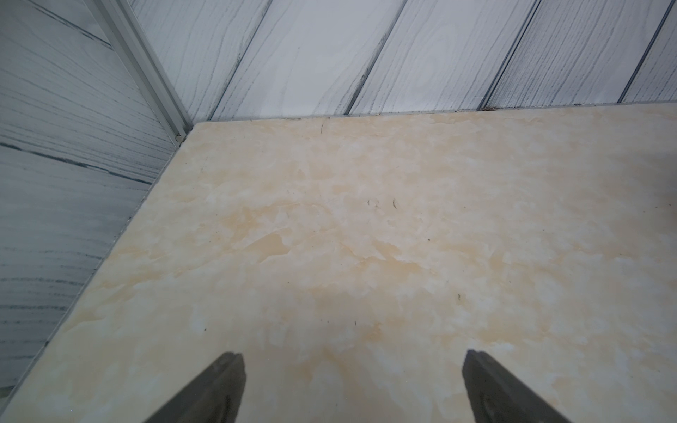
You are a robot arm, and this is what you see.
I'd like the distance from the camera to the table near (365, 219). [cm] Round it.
24cm

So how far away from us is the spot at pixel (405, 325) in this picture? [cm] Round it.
18cm

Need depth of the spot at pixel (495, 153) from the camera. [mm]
304mm

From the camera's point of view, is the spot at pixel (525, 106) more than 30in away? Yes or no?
No

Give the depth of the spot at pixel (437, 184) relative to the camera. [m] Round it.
0.27m

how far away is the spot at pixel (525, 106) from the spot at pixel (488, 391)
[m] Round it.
0.46m

